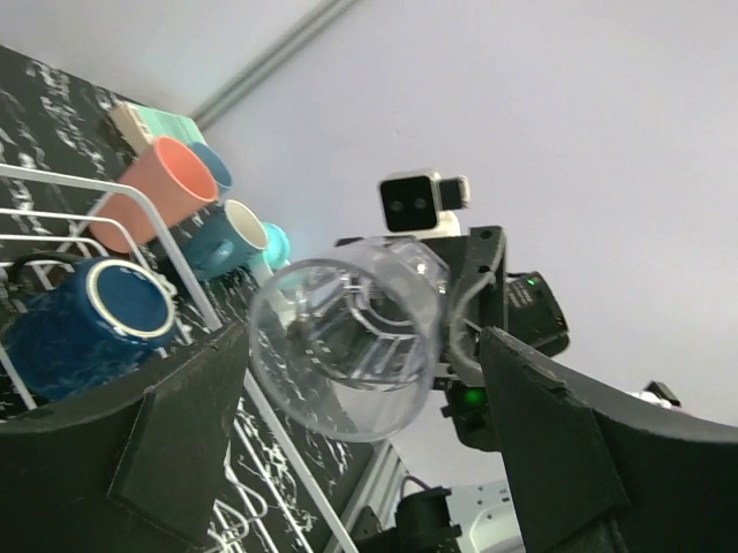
Seen from the wrist camera, is moving the mug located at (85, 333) toward the dish rack located at (228, 523) a move to the right or to the left? Right.
Should the mug go down or up in the frame in order to reach the dish rack located at (228, 523)? Down.
Does moving the gripper forward 0.04 metres result in the fingertips stopping short of the dish rack located at (228, 523)? Write 1 for yes and 0 for no. 0
